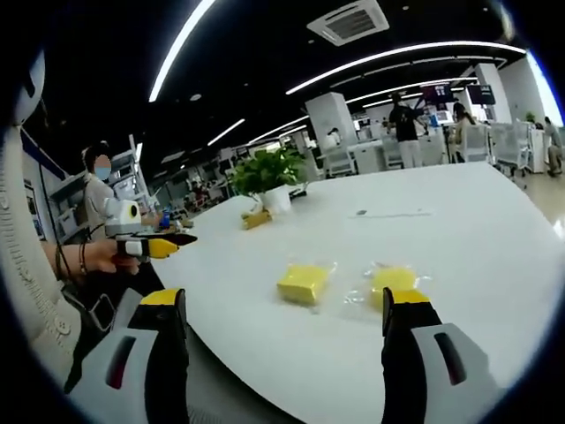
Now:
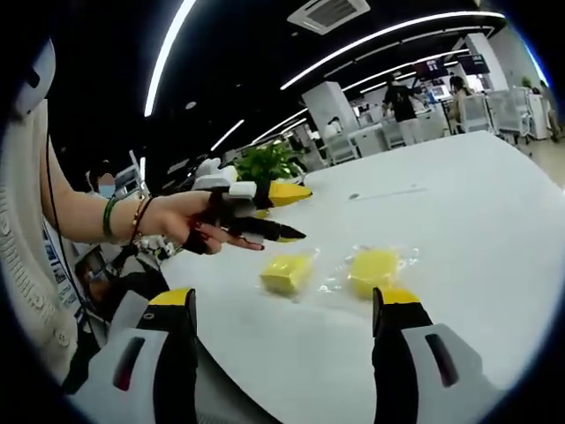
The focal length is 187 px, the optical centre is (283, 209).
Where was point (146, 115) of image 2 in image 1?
[150, 100]
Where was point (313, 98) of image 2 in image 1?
[316, 107]
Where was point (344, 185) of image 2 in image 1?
[350, 200]
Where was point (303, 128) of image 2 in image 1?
[301, 135]
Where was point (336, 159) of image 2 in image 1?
[333, 170]
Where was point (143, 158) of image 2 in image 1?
[140, 144]
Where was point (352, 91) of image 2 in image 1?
[355, 104]
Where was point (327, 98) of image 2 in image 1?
[330, 109]
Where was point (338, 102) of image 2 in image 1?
[340, 113]
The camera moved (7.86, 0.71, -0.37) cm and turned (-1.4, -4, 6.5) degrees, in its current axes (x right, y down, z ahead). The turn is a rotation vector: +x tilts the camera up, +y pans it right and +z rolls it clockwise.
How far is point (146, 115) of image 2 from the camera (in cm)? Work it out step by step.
In image 1: (150, 100)
Lens distortion: too large to triangulate
Depth ≈ 200.5 cm
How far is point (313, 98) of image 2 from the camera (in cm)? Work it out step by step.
In image 1: (316, 107)
Lens distortion: too large to triangulate
Depth ≈ 494.3 cm
